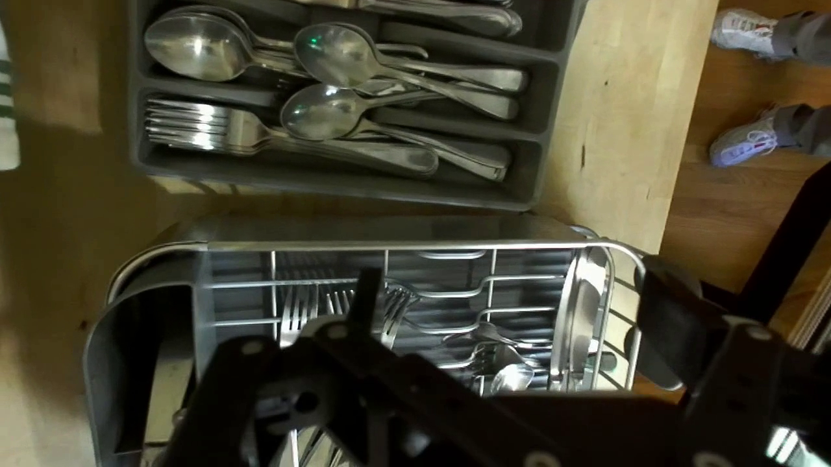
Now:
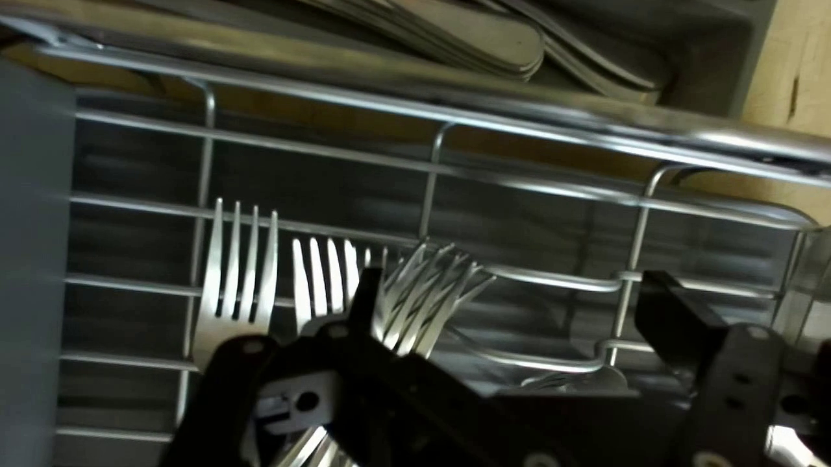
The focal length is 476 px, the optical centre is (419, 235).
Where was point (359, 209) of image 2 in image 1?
[353, 266]
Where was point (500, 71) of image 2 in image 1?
[416, 174]
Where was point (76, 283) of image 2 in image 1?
[220, 325]
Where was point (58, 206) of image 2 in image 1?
[212, 296]
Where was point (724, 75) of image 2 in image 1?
[533, 167]
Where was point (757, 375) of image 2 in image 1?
on the gripper
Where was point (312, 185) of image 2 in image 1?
[327, 258]
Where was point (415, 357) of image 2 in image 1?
on the gripper
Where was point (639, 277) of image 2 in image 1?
[499, 277]
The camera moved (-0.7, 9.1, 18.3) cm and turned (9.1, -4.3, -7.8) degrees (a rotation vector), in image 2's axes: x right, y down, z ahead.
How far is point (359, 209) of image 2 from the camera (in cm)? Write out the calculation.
Same point in image 1: (353, 266)
Lens distortion: small
Without the rotation = (353, 266) rotated by (-9.1, 4.3, 7.8) degrees = (379, 336)
Parallax in y = 336 - 209 = 127 px
Pixels from centre = 336 - 235 = 101 px
Depth = (focal length * move down - pixels from centre * move ahead) / parallax = (476 * 9.1 - 101 * 18.3) / 127 = (4331.6 - 1848.3) / 127 = 2483.3 / 127 = 19.6 cm
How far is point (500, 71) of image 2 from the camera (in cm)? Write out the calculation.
Same point in image 1: (416, 174)
Lens distortion: small
Without the rotation = (416, 174) rotated by (-9.1, 4.3, 7.8) degrees = (455, 252)
Parallax in y = 252 - 71 = 181 px
Pixels from centre = 252 - 235 = 17 px
Depth = (focal length * move down - pixels from centre * move ahead) / parallax = (476 * 9.1 - 17 * 18.3) / 181 = (4331.6 - 311.1) / 181 = 4020.5 / 181 = 22.2 cm
